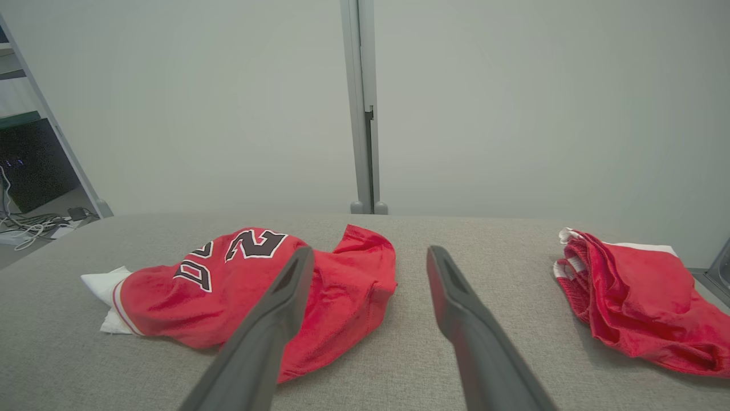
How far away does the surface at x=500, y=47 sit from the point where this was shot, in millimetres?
587

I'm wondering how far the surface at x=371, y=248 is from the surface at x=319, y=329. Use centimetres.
15.4

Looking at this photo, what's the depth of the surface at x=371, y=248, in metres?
0.364

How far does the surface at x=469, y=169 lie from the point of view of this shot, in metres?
0.738

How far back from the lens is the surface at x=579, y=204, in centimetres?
72.9

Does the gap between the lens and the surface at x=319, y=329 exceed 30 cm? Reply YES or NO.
NO

